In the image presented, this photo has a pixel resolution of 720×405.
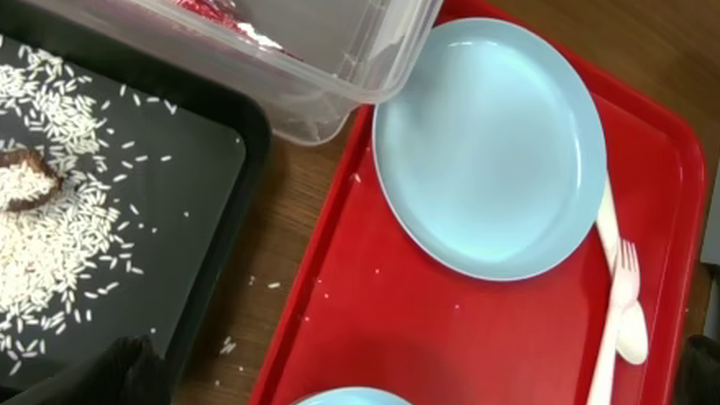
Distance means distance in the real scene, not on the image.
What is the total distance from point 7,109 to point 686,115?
499mm

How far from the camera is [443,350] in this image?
35.2cm

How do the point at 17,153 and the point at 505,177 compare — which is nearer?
the point at 17,153

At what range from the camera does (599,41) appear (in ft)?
1.388

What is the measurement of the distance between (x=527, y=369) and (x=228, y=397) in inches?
7.77

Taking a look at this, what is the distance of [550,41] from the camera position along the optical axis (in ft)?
1.328

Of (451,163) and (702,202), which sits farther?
(702,202)

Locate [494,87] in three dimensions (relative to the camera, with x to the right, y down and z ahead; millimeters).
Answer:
(100, -85, 383)

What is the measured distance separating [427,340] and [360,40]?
8.05 inches

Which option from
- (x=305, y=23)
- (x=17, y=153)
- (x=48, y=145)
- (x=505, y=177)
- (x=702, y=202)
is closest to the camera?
(x=17, y=153)

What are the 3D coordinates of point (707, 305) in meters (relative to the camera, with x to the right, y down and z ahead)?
(0.296, 0.089, 0.424)

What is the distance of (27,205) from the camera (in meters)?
0.281

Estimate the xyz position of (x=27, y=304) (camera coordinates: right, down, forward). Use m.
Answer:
(-0.167, 0.051, 0.292)

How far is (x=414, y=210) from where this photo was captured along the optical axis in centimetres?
35.4

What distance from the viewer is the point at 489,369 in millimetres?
359

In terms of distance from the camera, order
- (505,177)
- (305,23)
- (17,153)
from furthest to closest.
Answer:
(505,177), (305,23), (17,153)

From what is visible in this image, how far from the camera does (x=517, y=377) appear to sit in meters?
0.365

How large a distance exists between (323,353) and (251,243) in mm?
79

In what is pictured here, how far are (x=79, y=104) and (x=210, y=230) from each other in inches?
3.87

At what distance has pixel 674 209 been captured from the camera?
0.422m

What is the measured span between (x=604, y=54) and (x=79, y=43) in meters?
0.378

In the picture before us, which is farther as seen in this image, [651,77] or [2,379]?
[651,77]

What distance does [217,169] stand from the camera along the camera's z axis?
326 mm
